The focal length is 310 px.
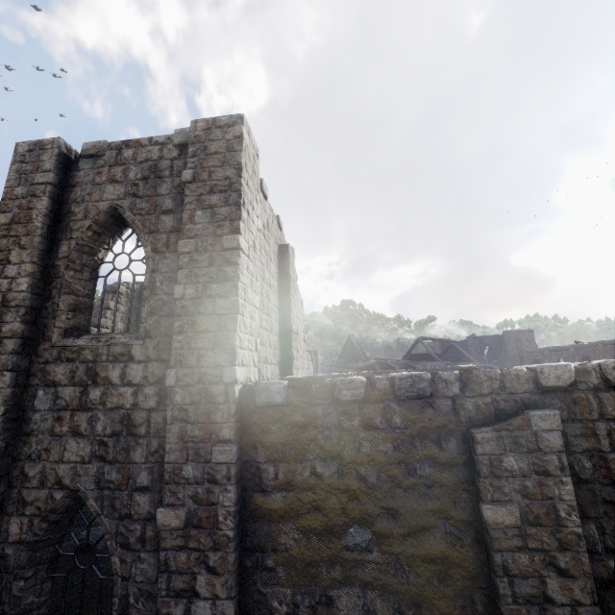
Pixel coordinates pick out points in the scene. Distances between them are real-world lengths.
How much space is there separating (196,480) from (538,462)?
5557 millimetres

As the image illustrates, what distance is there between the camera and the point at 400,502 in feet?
16.9

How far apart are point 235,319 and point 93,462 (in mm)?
3872

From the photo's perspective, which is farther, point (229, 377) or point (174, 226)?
point (174, 226)

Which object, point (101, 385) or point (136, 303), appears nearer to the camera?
point (101, 385)

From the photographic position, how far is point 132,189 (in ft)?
23.9

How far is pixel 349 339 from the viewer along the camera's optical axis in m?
37.4

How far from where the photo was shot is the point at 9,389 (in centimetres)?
616

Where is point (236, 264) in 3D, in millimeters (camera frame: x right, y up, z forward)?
(-1415, 857, 6160)

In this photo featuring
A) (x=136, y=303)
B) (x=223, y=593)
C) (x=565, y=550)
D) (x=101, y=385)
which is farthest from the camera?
(x=136, y=303)

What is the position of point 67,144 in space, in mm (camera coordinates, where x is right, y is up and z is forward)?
(-6061, 4117, 7773)

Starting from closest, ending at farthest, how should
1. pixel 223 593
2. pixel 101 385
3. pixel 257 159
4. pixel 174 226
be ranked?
pixel 223 593
pixel 101 385
pixel 174 226
pixel 257 159

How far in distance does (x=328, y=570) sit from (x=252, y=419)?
272cm

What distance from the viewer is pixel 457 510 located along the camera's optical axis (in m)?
5.02

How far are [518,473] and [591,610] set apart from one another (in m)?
1.87

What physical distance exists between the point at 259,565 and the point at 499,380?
5.20 meters

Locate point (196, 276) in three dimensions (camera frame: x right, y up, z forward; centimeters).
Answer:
(-224, 63, 621)

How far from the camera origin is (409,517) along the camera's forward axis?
5086 mm

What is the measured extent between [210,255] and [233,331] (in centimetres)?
168

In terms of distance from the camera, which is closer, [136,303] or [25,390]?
[25,390]

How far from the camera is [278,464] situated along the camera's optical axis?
554cm

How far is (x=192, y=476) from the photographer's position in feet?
17.6

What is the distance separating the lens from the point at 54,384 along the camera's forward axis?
6.38 metres
